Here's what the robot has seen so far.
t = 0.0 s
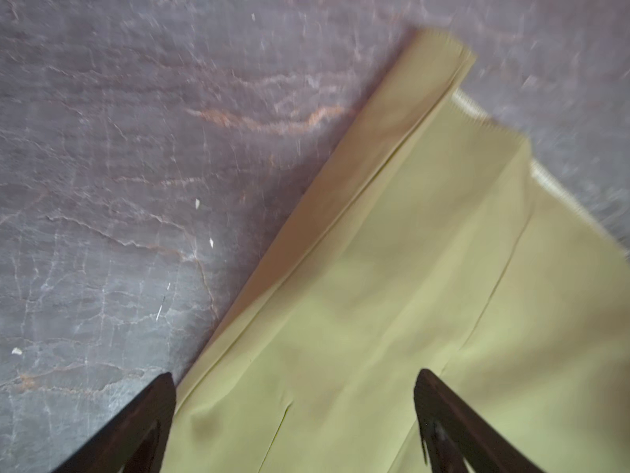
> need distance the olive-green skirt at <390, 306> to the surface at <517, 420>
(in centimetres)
14.5 cm
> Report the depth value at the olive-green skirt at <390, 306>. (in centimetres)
22.0 cm
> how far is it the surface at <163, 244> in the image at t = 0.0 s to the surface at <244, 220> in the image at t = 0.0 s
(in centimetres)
6.0 cm
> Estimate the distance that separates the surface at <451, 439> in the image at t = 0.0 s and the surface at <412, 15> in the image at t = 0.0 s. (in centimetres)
29.8 cm
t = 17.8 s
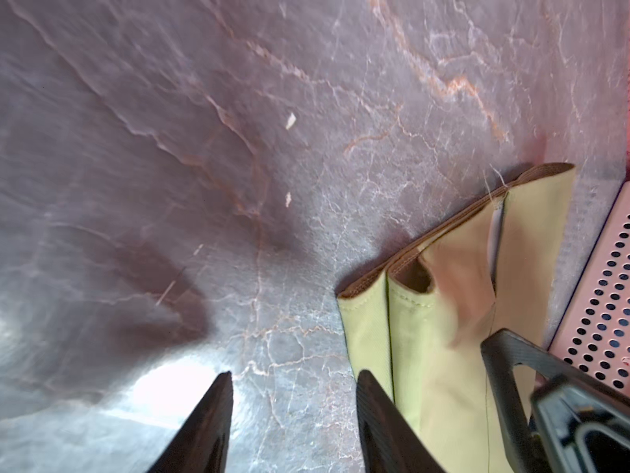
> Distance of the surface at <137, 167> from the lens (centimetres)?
7.9 cm
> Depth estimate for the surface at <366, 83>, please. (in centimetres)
12.4 cm
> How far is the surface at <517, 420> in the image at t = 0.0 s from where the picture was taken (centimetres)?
24.1 cm
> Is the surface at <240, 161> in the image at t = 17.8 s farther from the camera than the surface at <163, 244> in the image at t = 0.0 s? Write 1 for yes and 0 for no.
0
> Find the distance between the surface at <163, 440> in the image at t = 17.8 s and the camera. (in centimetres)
10.2 cm
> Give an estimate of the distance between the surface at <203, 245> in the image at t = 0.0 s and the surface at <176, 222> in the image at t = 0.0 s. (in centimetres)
2.5 cm
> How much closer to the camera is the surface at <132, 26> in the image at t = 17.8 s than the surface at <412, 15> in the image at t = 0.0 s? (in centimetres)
17.6 cm
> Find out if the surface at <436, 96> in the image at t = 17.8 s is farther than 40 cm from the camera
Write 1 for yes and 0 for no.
0
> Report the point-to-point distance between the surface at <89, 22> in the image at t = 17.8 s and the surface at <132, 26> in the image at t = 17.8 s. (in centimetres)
1.0 cm
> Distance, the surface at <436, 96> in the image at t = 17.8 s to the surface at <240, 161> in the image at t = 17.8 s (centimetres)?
12.1 cm
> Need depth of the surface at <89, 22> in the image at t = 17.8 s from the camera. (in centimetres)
6.6 cm
